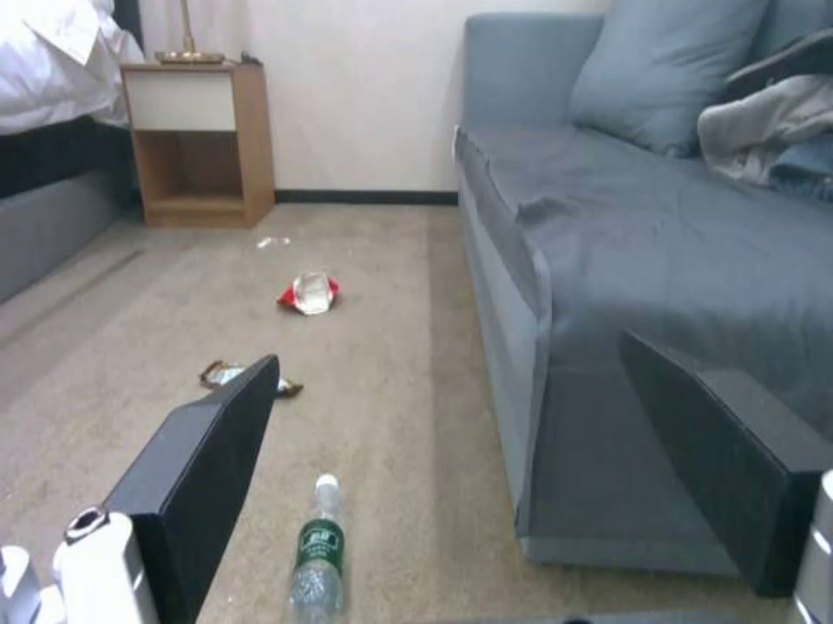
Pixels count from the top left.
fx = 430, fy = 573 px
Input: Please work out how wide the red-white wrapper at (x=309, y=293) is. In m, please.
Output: 0.111 meters
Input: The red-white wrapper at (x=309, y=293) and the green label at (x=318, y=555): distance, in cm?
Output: 68.3 centimeters
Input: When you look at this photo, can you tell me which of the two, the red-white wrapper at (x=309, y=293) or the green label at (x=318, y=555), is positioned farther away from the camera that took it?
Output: The red-white wrapper
